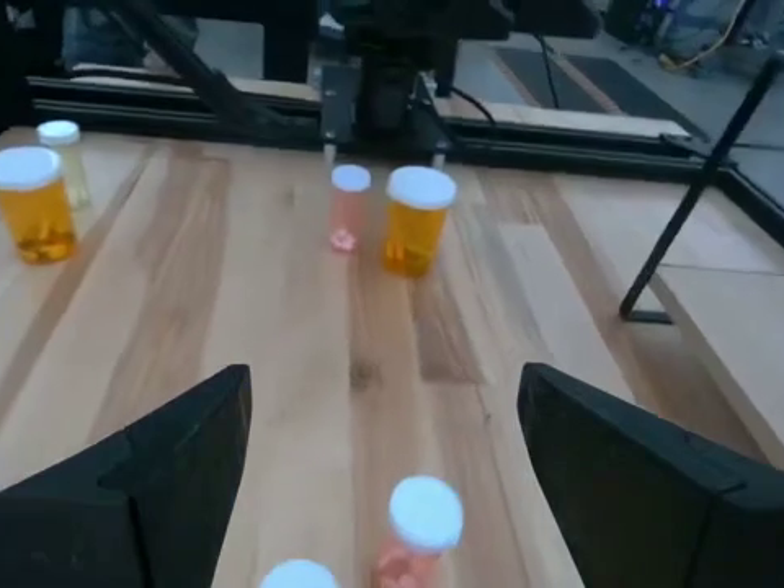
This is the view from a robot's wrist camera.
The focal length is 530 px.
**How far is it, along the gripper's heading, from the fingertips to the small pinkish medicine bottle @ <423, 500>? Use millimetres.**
57 mm

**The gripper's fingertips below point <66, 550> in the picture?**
no

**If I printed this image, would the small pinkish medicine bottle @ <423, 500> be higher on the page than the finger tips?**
no

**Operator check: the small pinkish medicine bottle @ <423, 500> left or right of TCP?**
right

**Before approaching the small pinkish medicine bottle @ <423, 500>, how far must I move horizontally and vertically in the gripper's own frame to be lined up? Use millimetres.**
right: 21 mm / down: 81 mm

